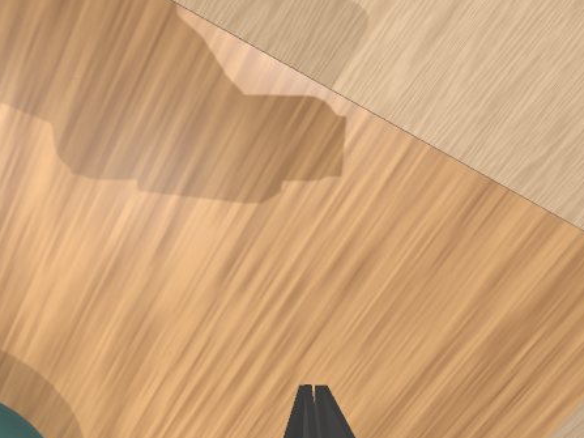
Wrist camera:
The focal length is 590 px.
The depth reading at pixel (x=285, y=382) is 26.1 cm.
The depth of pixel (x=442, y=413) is 27.5 cm.
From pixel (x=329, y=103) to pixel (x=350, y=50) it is 69.5 cm.
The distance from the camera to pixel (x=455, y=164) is 22.0 cm.
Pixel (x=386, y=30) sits 85.6 cm from the camera.
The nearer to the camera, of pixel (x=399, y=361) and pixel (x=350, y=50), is pixel (x=399, y=361).
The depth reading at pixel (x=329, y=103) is 20.7 cm.
